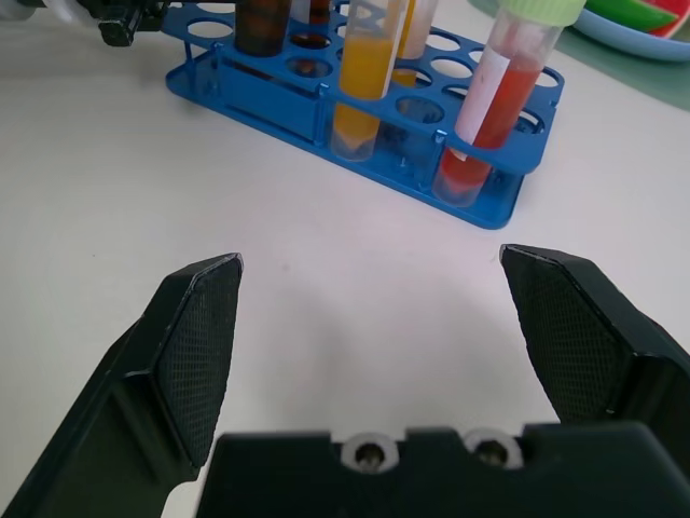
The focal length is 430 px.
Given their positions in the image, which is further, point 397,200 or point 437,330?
point 397,200

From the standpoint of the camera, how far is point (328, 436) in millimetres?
56

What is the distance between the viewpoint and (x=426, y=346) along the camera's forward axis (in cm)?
19.3

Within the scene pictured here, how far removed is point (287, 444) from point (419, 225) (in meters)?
0.205

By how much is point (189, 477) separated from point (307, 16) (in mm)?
290

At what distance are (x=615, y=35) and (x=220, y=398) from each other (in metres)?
0.500

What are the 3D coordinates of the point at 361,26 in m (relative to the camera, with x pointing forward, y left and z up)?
(0.208, -0.010, 0.115)

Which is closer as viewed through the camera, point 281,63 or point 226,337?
point 226,337

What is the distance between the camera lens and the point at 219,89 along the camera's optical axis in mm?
289

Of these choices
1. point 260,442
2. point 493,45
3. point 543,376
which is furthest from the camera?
point 493,45

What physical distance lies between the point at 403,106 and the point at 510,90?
0.208 feet

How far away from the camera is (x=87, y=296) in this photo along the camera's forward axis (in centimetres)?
18.3

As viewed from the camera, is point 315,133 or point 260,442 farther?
point 315,133

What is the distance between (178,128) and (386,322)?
0.179m

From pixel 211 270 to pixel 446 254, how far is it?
0.172 metres

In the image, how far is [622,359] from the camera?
0.202ft

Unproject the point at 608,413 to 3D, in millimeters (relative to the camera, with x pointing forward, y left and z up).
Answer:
(65, -41, -24)

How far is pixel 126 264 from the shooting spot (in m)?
0.196

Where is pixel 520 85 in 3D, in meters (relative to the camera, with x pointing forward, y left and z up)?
(0.196, -0.083, 0.081)

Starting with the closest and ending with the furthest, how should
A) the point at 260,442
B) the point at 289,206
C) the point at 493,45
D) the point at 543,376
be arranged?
1. the point at 260,442
2. the point at 543,376
3. the point at 493,45
4. the point at 289,206

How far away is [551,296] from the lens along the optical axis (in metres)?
0.080

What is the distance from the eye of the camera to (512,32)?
0.587 feet

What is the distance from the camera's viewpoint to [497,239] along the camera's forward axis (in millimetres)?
249
